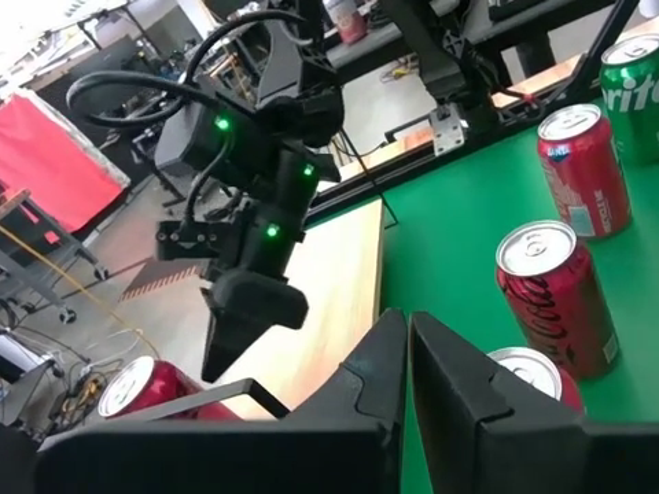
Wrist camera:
To get to the green Sprite can at x=639, y=69 in this view, which way must the red Coca-Cola can at x=150, y=383 slide, left or right? Answer: right
Is the red Coca-Cola can at x=150, y=383 sitting left or right of the red canned beverage at x=574, y=148 in the photo? Answer: left
in the photo, does the green Sprite can at x=639, y=69 have to go down or up to get to the red Coca-Cola can at x=150, y=383? Answer: down
fingertips past the green Sprite can at x=639, y=69 after moving the gripper 580 mm forward? True or false? Answer: true
On screen, must the red canned beverage at x=574, y=148 move down or up to reach the red Coca-Cola can at x=150, y=383? Answer: down
